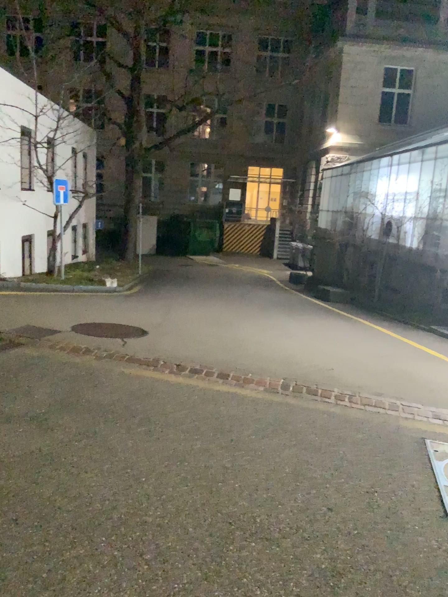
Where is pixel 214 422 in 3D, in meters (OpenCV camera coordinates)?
(-0.07, 1.04, 3.97)

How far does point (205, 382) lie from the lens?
4.80 meters

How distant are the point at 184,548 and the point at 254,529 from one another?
1.35ft

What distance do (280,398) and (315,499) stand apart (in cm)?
162

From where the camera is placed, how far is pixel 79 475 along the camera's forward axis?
298 cm

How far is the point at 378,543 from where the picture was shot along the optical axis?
2.64 meters

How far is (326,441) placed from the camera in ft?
12.5

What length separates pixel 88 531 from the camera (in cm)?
250

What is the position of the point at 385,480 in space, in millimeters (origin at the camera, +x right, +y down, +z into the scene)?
(1074, 1251, 3295)

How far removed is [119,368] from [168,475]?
77.7 inches

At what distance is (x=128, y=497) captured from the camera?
283 centimetres

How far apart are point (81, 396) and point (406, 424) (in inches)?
109

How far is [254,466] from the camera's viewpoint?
131 inches

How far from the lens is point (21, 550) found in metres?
2.33

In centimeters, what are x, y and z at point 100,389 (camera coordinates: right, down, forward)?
(-107, 85, 434)

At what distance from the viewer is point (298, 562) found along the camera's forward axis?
2.44m
